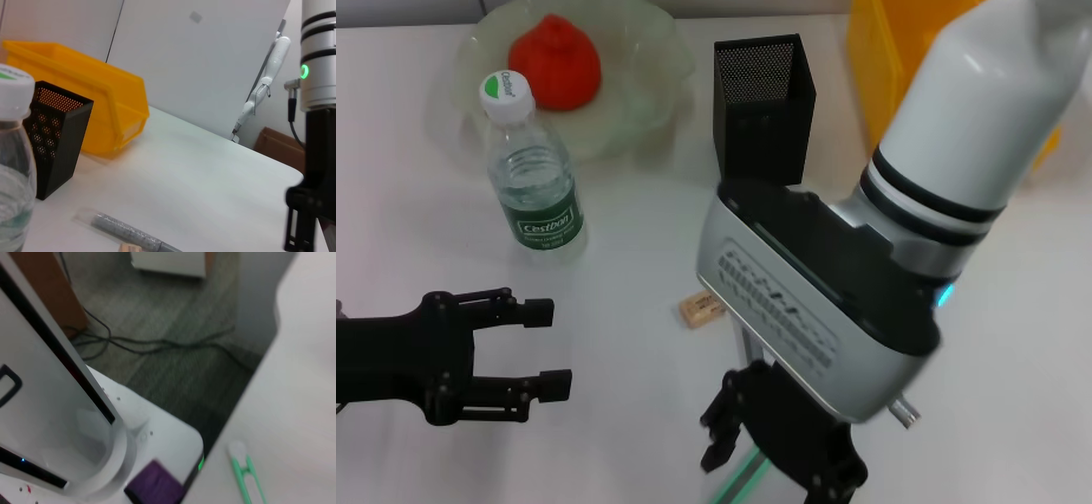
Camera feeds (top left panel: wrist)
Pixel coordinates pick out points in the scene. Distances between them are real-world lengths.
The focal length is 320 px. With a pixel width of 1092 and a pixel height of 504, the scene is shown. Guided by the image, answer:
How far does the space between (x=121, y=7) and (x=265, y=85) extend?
5.163 ft

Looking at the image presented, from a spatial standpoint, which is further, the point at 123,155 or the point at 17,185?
the point at 123,155

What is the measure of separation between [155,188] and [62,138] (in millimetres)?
180

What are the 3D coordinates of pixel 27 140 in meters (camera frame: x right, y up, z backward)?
(-0.074, -0.007, -0.175)

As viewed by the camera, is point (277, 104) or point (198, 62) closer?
point (198, 62)

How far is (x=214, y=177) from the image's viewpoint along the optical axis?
0.580 metres

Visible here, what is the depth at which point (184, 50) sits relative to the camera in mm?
849

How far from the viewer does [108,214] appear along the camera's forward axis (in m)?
0.375

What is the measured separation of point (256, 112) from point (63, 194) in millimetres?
2717

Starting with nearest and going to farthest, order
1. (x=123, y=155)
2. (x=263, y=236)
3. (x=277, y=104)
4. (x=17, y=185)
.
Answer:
(x=17, y=185), (x=263, y=236), (x=123, y=155), (x=277, y=104)

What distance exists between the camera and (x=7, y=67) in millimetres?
161

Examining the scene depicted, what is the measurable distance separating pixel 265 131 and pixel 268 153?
0.292 m

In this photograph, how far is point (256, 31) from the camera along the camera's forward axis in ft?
2.595

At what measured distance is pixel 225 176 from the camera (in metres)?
0.603

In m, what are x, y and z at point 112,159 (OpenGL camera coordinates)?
(-0.084, -0.051, -0.511)

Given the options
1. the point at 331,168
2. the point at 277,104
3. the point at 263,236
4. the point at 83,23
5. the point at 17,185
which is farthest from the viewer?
the point at 277,104

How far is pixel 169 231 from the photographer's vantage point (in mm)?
386

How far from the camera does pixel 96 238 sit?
33.2 cm

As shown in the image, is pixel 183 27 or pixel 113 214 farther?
pixel 183 27

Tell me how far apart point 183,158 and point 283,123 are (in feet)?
8.188

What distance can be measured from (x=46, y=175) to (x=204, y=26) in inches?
24.12

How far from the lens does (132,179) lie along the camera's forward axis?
472 mm

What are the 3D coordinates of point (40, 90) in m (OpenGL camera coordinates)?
(-0.153, 0.046, -0.398)
